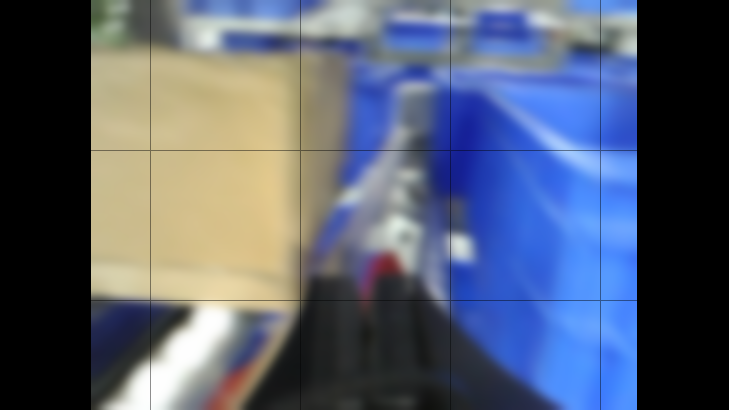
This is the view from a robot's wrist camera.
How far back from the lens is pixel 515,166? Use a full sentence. From the lens, pixel 515,166 is about 12.0 inches away.
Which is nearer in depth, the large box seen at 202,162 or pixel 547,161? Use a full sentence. Measured from the camera, the closer of the large box seen at 202,162 and pixel 547,161 is pixel 547,161.
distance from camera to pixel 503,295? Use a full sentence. The distance between the camera and pixel 503,295 comes out to 11.5 inches.
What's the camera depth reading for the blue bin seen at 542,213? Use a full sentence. From where the picture was taken, the blue bin seen at 542,213 is about 9.3 inches away.
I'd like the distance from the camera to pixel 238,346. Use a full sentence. The estimated depth of pixel 238,346 from the camera is 12.9 inches.
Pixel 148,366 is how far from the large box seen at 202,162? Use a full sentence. The distance separating the large box seen at 202,162 and pixel 148,366 is roughly 6.4 inches.
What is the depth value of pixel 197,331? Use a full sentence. The camera is separated from pixel 197,331 by 13.1 inches.
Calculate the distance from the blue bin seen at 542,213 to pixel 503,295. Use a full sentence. A string stretched from the blue bin seen at 542,213 to pixel 503,295 would measure 3.3 inches.
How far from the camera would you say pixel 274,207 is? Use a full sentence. The distance between the camera and pixel 274,207 comes out to 11.4 inches.
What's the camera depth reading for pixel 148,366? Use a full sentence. In camera coordinates, pixel 148,366 has a depth of 12.6 inches.
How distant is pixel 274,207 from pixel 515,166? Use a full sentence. Between pixel 515,166 and pixel 274,207, the distance is 6.8 inches.
